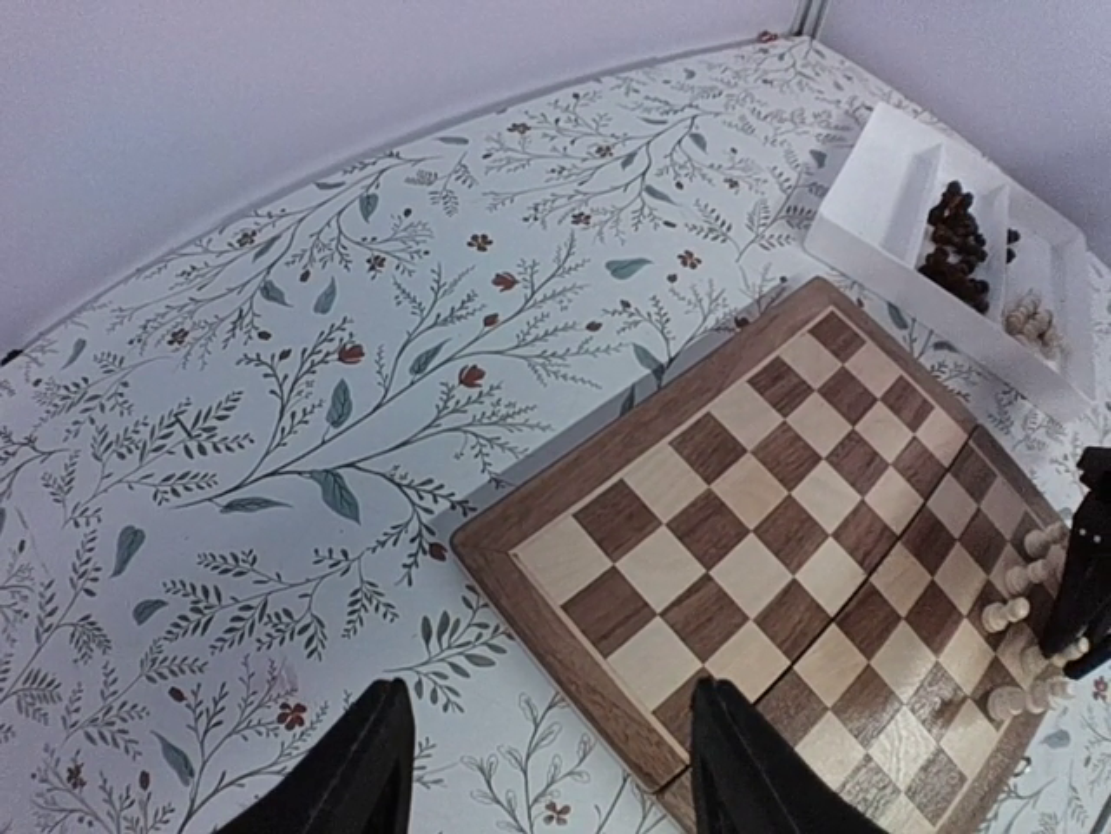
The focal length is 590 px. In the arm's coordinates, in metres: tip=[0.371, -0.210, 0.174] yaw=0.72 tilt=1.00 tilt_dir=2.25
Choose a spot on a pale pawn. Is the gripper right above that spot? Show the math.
Pale pawn: at (1000, 615)
Spot straight below the gripper: (528, 724)
Offset right in the image ≈ 0.239 m
Offset up in the image ≈ 0.025 m
Image right, in the arm's axes = (cos(yaw), sin(yaw)) = (cos(0.72), sin(0.72)) = (0.752, 0.659)
Image up, in the arm's axes = (-sin(yaw), cos(yaw)) = (-0.659, 0.752)
Move = offset right × image right + offset up × image up = 0.239 × (0.752, 0.659) + 0.025 × (-0.659, 0.752) = (0.163, 0.176) m
Goal = tip + move = (0.371, -0.210) + (0.163, 0.176) = (0.534, -0.034) m
Length of the move = √(0.163² + 0.176²) = 0.240 m
Lined up (within 0.02 m)? 0.240 ≥ 0.02, so no
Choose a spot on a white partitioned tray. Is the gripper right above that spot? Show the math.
White partitioned tray: at (846, 230)
Spot straight below the gripper: (528, 724)
Offset right in the image ≈ 0.215 m
Offset up in the image ≈ 0.293 m
Image right, in the arm's axes = (cos(yaw), sin(yaw)) = (cos(0.72), sin(0.72)) = (0.752, 0.659)
Image up, in the arm's axes = (-sin(yaw), cos(yaw)) = (-0.659, 0.752)
Move = offset right × image right + offset up × image up = 0.215 × (0.752, 0.659) + 0.293 × (-0.659, 0.752) = (-0.031, 0.362) m
Goal = tip + move = (0.371, -0.210) + (-0.031, 0.362) = (0.340, 0.152) m
Length of the move = √((-0.031)² + 0.362²) = 0.363 m
Lined up (within 0.02 m)? 0.363 ≥ 0.02, so no
